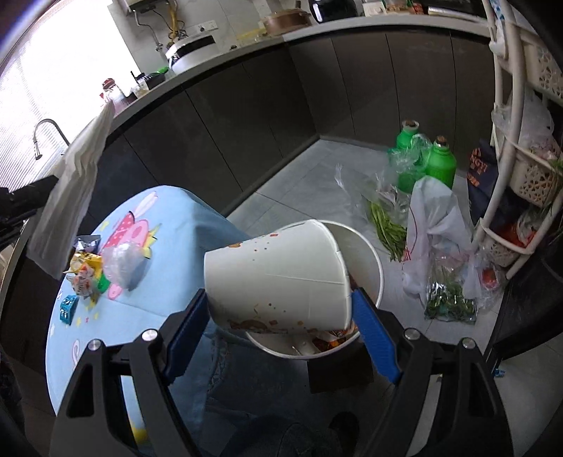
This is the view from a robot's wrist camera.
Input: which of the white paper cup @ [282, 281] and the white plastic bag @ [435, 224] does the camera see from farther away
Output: the white plastic bag
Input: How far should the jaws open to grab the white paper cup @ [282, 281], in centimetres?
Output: about 8 cm
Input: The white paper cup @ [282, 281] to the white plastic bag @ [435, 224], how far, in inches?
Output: about 27 in
